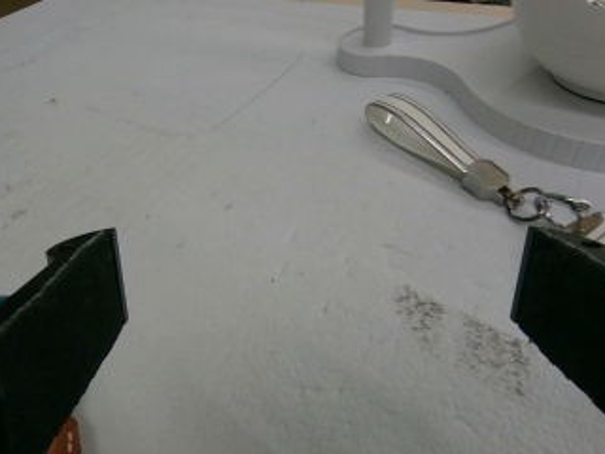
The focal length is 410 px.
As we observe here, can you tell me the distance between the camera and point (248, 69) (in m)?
0.327

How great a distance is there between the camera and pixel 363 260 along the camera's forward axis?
18.3 centimetres

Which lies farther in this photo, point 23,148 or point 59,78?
point 59,78

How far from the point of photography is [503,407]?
0.448 feet

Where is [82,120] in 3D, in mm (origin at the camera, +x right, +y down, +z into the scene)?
(-165, -80, 296)

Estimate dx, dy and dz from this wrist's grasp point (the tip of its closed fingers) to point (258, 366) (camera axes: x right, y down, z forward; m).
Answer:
(-0.018, 0.045, 0.040)

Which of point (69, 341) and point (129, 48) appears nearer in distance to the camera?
point (69, 341)

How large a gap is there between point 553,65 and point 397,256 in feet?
0.446

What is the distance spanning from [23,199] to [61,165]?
34 mm

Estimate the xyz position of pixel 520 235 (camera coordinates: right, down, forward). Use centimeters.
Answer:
(9.5, 0.4, 18.6)

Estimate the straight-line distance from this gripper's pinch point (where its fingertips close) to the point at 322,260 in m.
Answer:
0.073

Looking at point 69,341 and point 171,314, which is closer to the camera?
point 69,341

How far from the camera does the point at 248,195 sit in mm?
220

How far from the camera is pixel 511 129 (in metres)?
0.227

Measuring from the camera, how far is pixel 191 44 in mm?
375

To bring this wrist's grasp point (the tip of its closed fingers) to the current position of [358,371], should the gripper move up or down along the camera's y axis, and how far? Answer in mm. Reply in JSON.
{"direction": "down", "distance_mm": 45}

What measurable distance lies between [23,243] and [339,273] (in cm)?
16.8

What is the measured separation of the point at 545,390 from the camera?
139 millimetres

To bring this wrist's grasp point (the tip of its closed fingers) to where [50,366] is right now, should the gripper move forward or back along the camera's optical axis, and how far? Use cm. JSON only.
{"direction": "back", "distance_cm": 4.9}

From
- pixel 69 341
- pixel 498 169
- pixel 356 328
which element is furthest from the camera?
pixel 498 169

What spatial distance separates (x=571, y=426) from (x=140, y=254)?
0.594ft

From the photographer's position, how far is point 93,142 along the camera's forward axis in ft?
0.893

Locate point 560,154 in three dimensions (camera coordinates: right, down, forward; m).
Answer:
(0.129, -0.037, 0.214)

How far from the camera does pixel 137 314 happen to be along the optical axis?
17.3cm

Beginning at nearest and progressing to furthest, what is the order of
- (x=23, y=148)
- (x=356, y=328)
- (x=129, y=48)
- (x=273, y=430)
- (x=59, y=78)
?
1. (x=273, y=430)
2. (x=356, y=328)
3. (x=23, y=148)
4. (x=59, y=78)
5. (x=129, y=48)

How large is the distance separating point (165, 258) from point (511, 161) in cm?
18.3

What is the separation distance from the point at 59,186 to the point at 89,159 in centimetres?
2.8
